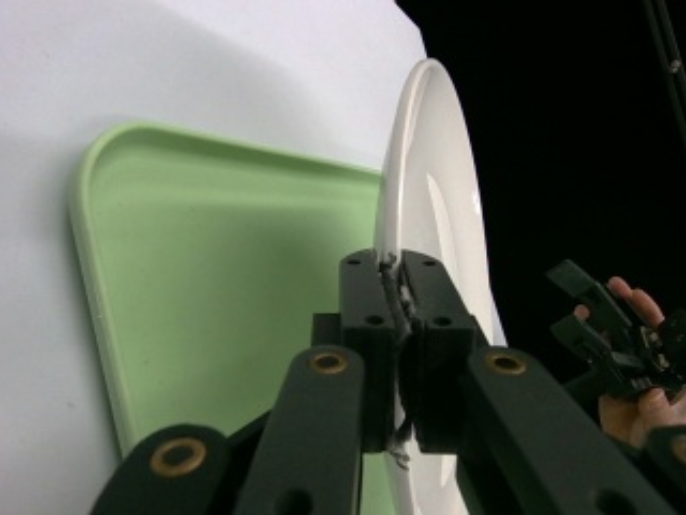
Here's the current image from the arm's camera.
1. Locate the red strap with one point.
no red strap in view
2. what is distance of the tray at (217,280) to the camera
19.6 cm
